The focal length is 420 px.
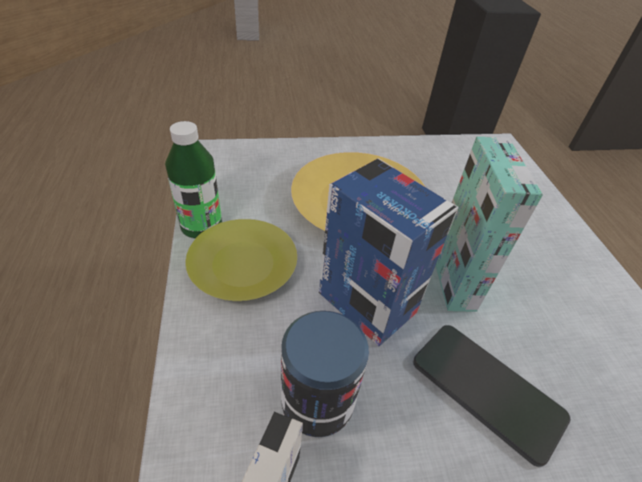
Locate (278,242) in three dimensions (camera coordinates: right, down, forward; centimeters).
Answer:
(-5.8, 0.2, 56.7)

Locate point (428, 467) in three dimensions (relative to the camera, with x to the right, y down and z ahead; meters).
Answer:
(0.101, 0.211, 0.392)

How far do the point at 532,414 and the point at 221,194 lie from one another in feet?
1.622

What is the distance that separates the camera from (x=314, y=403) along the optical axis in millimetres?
348

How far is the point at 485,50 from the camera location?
5.437ft

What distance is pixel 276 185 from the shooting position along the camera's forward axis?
2.203ft

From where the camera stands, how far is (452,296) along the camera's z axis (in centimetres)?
50.5

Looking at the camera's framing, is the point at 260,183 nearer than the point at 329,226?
No

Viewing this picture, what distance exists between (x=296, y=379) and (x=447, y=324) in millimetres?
243

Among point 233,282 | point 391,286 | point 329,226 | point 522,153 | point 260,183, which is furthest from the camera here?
point 522,153

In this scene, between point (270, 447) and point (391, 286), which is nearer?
point (270, 447)

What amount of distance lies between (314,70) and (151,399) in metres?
2.528

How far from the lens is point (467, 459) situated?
0.399 meters

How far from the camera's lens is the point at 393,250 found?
1.244 ft

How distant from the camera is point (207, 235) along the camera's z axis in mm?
562

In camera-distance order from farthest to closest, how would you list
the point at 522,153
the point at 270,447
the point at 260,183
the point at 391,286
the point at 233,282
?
the point at 522,153 → the point at 260,183 → the point at 233,282 → the point at 391,286 → the point at 270,447

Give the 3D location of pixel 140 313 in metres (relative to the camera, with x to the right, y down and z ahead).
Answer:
(-0.561, 0.226, 1.311)

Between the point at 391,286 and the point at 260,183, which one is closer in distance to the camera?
the point at 391,286

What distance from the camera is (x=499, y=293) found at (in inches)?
21.45

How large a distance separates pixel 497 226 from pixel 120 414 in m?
1.076

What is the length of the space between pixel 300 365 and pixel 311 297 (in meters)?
0.187

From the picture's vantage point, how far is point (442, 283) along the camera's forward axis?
540mm

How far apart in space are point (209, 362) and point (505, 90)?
5.904ft
